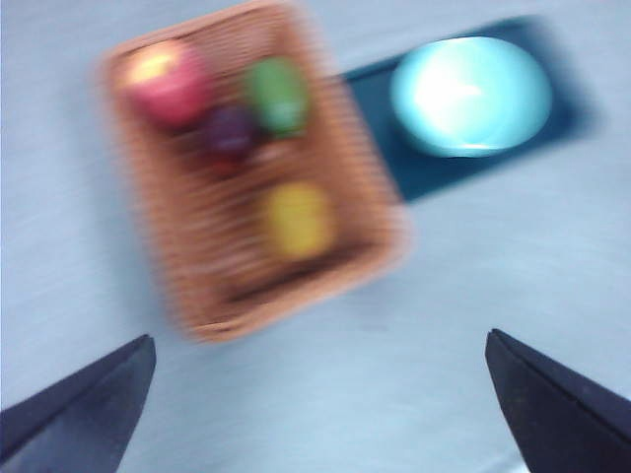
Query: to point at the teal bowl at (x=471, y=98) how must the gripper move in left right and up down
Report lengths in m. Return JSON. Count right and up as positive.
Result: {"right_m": 0.153, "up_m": 0.043}
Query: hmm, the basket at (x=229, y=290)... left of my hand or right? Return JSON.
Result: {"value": "left"}
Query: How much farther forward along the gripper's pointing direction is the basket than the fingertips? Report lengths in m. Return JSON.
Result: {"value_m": 0.262}
